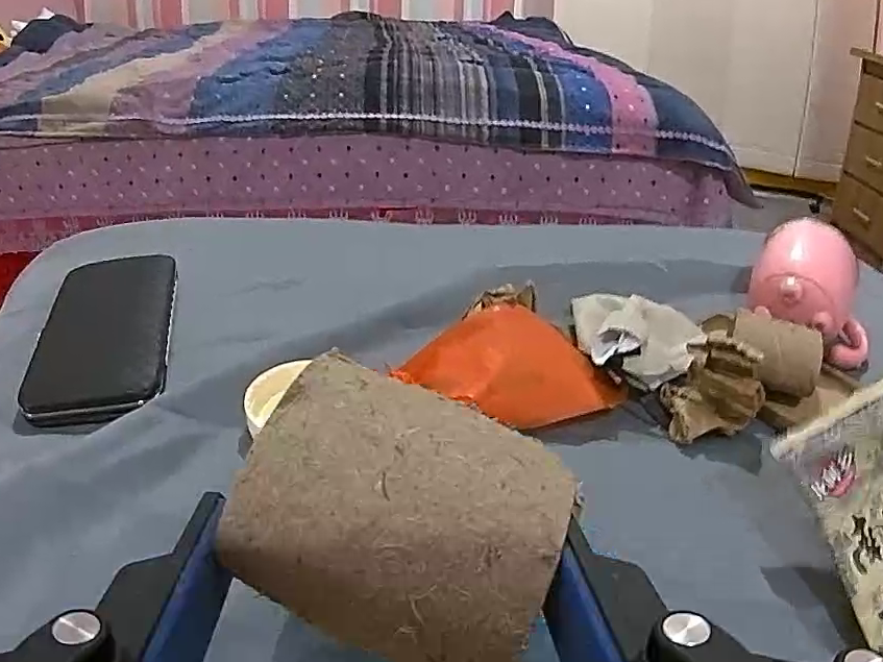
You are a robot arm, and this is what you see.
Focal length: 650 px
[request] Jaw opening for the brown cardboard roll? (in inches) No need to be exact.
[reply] 2 inches
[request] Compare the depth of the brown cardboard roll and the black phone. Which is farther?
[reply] The black phone
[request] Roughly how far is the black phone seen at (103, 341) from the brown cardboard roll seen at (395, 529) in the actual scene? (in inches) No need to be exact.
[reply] 11 inches
